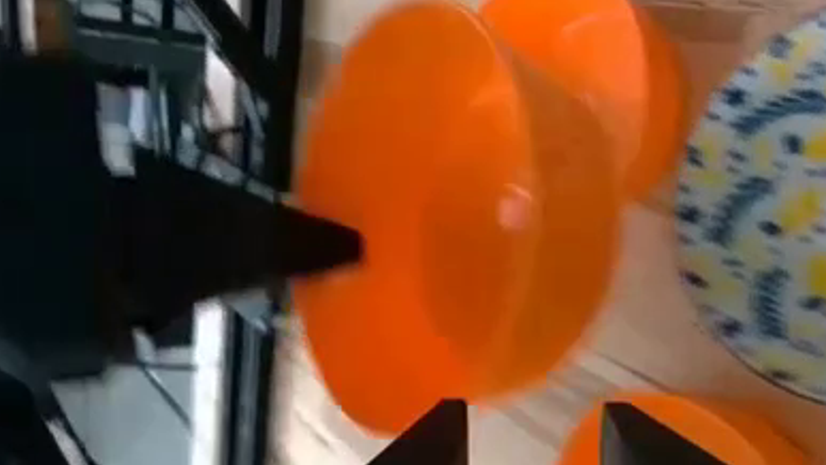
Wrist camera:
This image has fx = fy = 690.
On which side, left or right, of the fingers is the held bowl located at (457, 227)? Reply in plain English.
Relative to the gripper, the held bowl located at (457, 227) is on the left.
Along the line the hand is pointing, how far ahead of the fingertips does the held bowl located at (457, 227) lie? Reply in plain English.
Depth-wise, along the approach, the held bowl located at (457, 227) lies in front of the fingers by 0.131 metres.
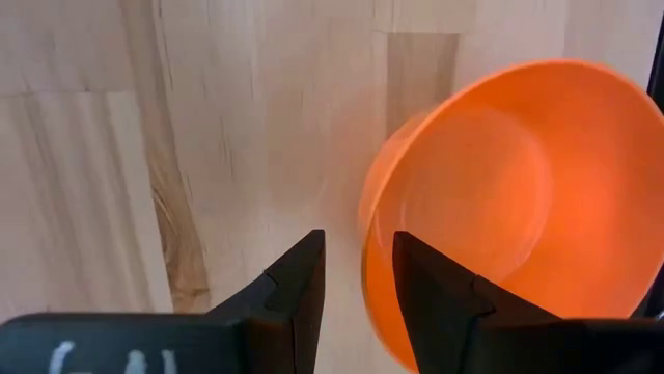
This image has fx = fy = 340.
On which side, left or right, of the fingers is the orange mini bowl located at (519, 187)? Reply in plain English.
Relative to the gripper, the orange mini bowl located at (519, 187) is on the right.
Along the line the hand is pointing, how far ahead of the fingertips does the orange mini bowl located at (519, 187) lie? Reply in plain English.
Depth-wise, along the approach, the orange mini bowl located at (519, 187) lies in front of the fingers by 0.050 metres.
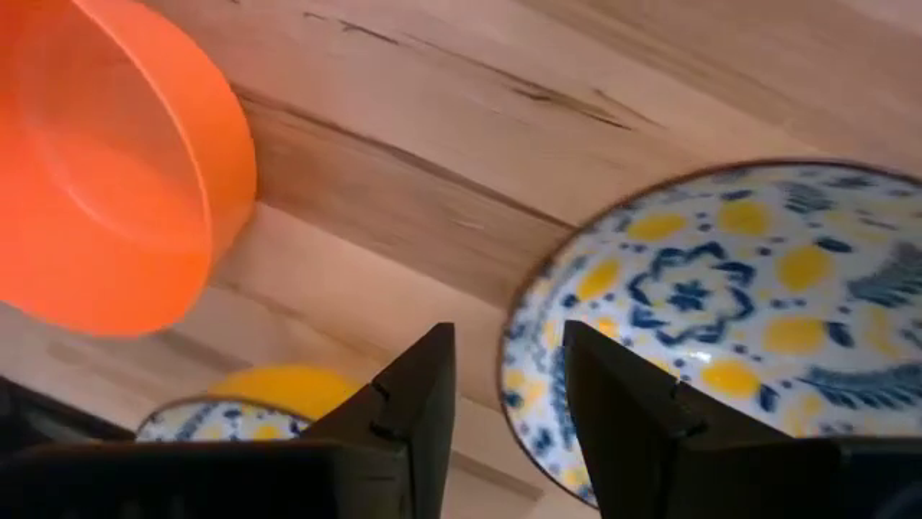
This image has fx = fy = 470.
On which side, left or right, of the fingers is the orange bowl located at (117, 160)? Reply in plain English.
Relative to the gripper, the orange bowl located at (117, 160) is on the left.
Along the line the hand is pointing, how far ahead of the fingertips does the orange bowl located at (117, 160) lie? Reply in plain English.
Depth-wise, along the approach, the orange bowl located at (117, 160) lies in front of the fingers by 0.088 metres.
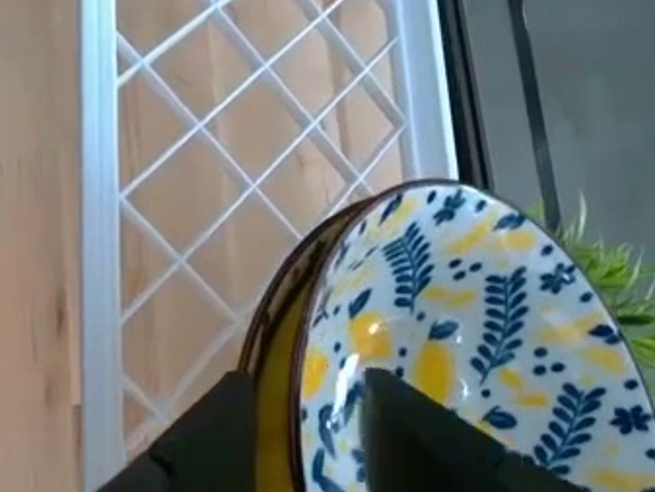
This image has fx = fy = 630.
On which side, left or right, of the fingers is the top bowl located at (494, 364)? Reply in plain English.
Relative to the gripper, the top bowl located at (494, 364) is on the right.
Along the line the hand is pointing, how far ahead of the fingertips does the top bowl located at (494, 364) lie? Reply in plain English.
Depth-wise, along the approach, the top bowl located at (494, 364) lies in front of the fingers by 0.060 metres.
